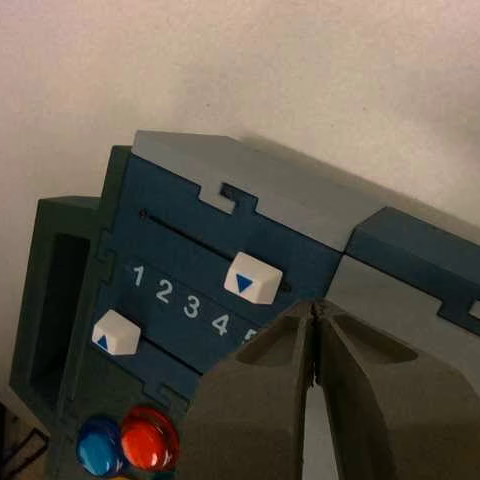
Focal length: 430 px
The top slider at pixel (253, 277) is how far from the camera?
I'd estimate 15.1cm.
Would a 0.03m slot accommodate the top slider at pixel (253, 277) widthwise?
yes
